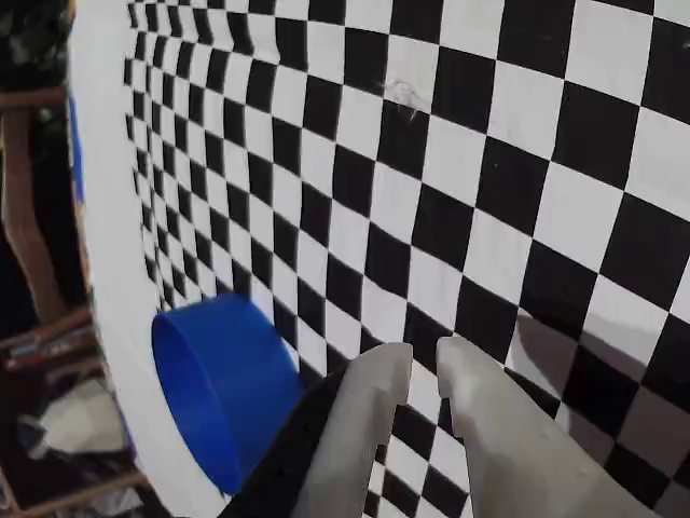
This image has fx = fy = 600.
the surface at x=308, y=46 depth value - 191 mm
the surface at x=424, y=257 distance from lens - 176 mm
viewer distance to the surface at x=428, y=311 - 181 mm
